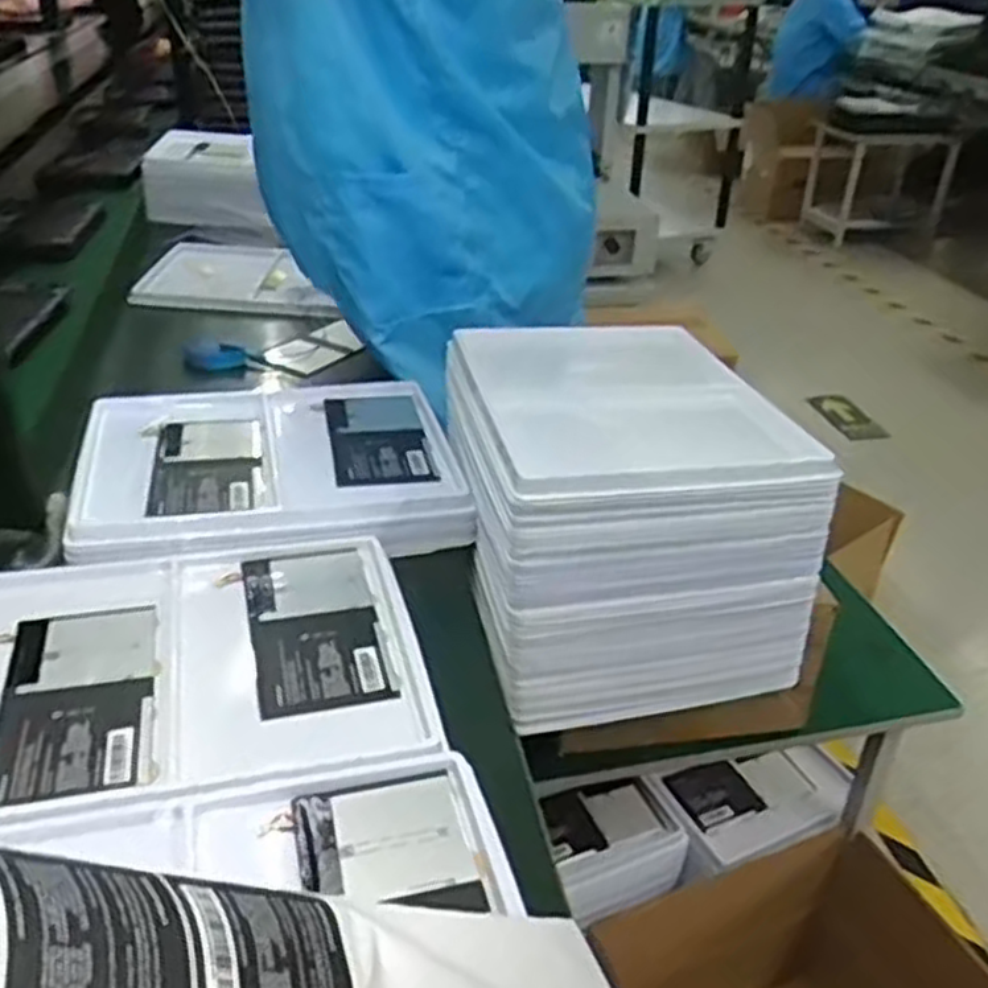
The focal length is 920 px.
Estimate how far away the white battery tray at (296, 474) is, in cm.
83.0
